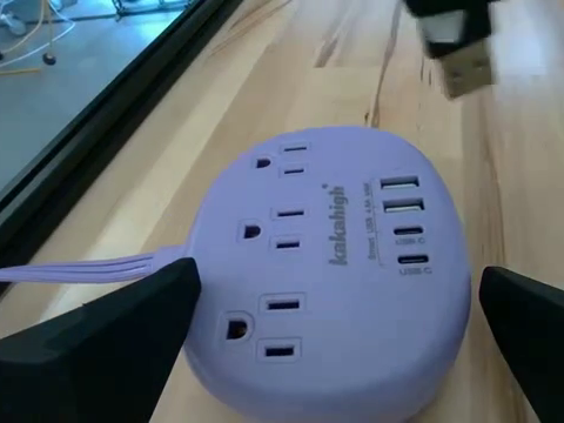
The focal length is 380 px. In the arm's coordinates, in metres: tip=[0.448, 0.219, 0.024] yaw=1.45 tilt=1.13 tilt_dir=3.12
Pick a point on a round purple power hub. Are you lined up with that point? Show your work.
Round purple power hub: pixel (327, 259)
Spot straight below the gripper: (343, 290)
Gap right in the picture ~ -0.004 m
Gap up in the picture ~ 0.012 m
Picture right, in the arm's axes = (cos(yaw), sin(yaw)) = (cos(1.45), sin(1.45)) = (0.121, 0.993)
Picture up, in the arm's axes = (-sin(yaw), cos(yaw)) = (-0.993, 0.121)
Move = gap right * picture right + gap up * picture up = -0.004 * (0.121, 0.993) + 0.012 * (-0.993, 0.121) = (-0.012, -0.003) m
Goal = tip + move = (0.448, 0.219) + (-0.012, -0.003) = (0.436, 0.216) m
Length of the move = sqrt((-0.012)**2 + (-0.003)**2) = 0.012 m
Lined up (within 0.02 m)? 0.012 < 0.02, so yes
